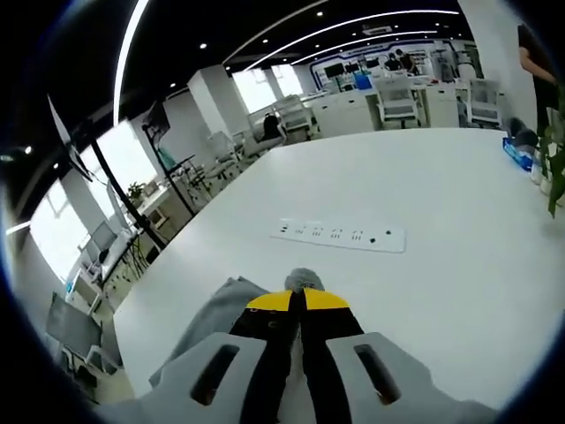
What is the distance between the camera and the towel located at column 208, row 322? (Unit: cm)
27.7 cm or so.

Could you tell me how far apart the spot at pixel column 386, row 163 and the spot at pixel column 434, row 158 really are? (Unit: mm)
roughly 157 mm

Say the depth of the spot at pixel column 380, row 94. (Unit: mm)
Maybe 1879 mm.

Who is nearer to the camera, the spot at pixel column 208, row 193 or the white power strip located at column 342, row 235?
The white power strip located at column 342, row 235 is the nearer one.

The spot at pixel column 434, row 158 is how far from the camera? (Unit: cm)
41.0 cm or so.

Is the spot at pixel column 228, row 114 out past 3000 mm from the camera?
Yes

